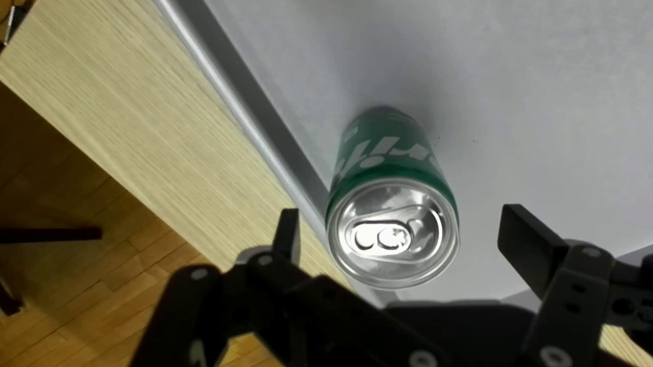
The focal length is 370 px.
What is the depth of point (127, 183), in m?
0.273
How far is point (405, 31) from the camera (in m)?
0.216
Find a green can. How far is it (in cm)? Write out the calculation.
Position in the image: (392, 198)
Opposite edges: (327, 206), (450, 189)
Span in pixels = sqrt((450 - 327)^2 + (206 - 189)^2) = 124 px
Real span ≈ 4.9 cm
Distance from the camera = focal length * real span / span in pixels = 370 * 4.9 / 124 = 14.6 cm
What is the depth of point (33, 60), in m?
0.242
